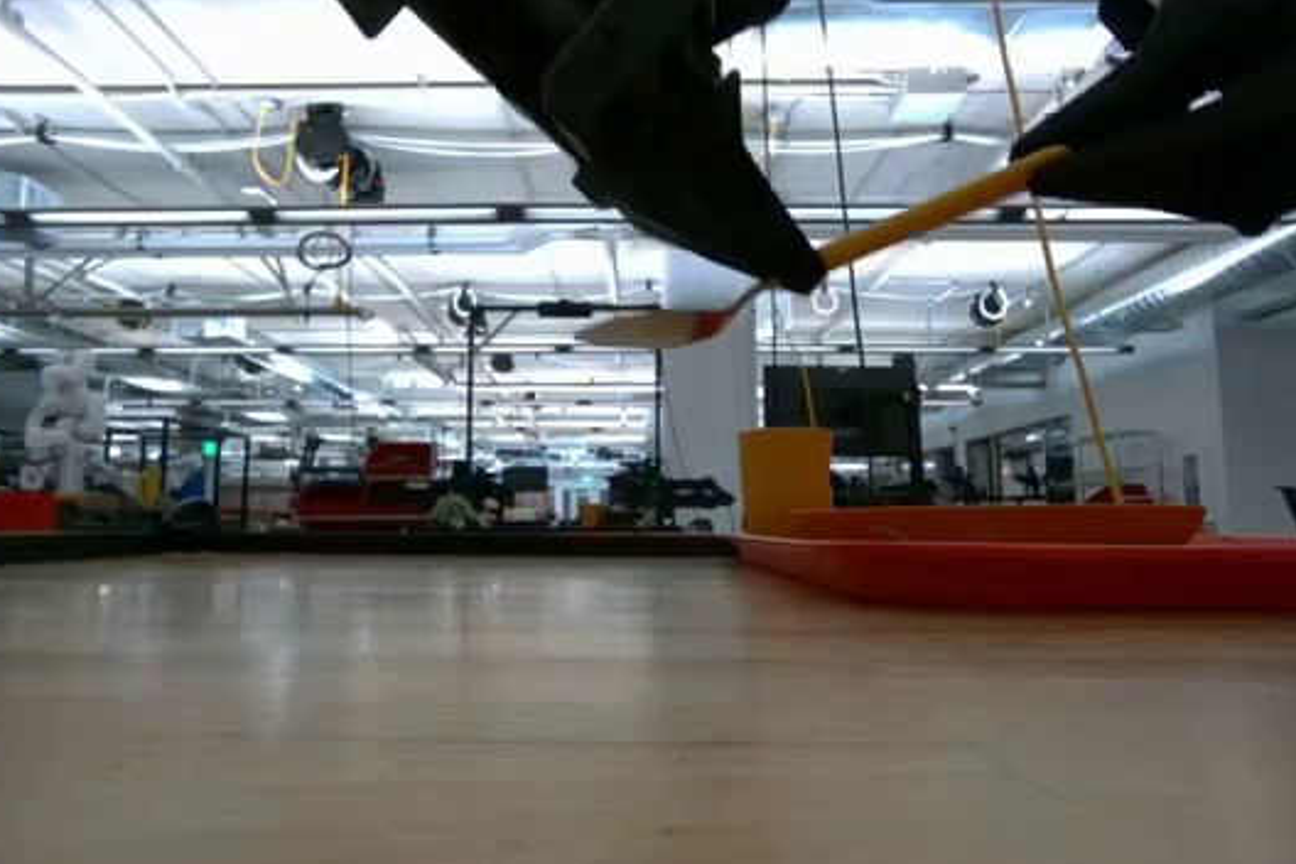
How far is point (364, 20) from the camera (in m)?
0.319
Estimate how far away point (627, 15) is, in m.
0.219
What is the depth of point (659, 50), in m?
0.219
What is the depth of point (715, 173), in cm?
29.2
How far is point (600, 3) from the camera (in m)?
0.220
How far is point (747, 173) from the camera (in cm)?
28.8
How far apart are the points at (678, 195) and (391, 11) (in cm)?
14.9
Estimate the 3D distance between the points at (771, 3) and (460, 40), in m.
0.123
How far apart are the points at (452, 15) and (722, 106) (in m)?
0.110
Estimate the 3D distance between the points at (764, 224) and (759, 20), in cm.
9.5
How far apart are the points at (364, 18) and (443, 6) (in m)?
0.041
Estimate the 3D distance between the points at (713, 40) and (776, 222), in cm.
8.9
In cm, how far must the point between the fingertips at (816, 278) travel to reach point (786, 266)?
1.7
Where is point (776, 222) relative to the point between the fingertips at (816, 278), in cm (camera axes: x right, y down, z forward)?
-1.8, -1.8, -1.5
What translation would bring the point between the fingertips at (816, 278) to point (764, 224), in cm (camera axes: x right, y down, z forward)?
-2.2, -1.7, -1.6
